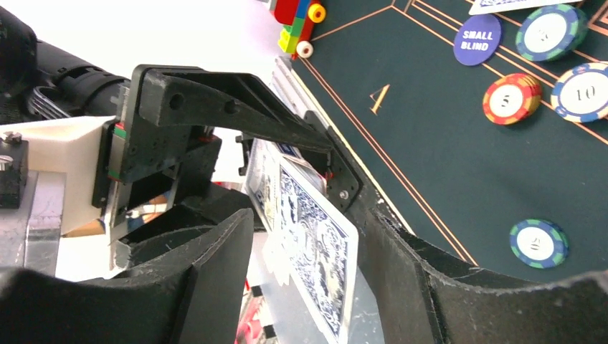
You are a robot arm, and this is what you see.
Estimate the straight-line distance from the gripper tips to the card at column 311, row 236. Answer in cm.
approx 0.8 cm
